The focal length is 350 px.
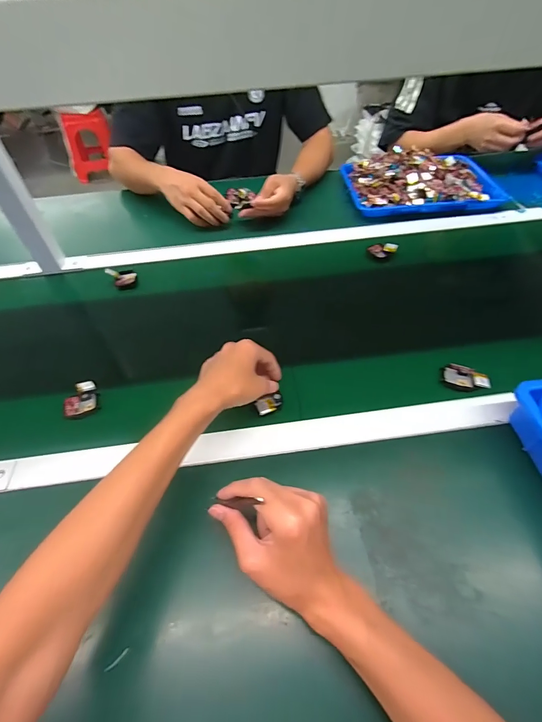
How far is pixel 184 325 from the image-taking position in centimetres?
112.7

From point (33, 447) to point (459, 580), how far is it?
0.553 m

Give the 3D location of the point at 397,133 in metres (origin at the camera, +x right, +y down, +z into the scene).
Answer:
(0.362, -0.653, 1.005)

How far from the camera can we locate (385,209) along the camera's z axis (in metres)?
0.769

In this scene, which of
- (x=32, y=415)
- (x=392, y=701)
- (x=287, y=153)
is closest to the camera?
(x=392, y=701)

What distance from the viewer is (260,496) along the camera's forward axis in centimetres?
31.1

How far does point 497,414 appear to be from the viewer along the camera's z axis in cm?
46.0

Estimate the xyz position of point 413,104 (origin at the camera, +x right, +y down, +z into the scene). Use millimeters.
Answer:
(388, -699, 957)

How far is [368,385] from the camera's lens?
20.40 inches

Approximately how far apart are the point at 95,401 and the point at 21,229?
0.361 meters

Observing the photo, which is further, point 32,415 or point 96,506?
point 32,415

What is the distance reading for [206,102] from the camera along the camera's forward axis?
83.4cm

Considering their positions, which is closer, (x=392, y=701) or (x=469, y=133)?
(x=392, y=701)

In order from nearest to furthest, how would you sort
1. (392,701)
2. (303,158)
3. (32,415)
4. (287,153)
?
(392,701) → (32,415) → (303,158) → (287,153)

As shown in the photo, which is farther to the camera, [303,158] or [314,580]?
[303,158]

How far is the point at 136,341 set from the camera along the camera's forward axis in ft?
3.247

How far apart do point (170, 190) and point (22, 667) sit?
2.485 ft

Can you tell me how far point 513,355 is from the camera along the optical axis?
1.755 feet

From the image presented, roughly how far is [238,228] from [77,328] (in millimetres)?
446

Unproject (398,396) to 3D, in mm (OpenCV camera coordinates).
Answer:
(181, 51, 500)

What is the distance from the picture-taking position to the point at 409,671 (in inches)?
10.85

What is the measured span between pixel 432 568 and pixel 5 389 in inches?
36.69

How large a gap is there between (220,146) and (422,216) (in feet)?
1.786
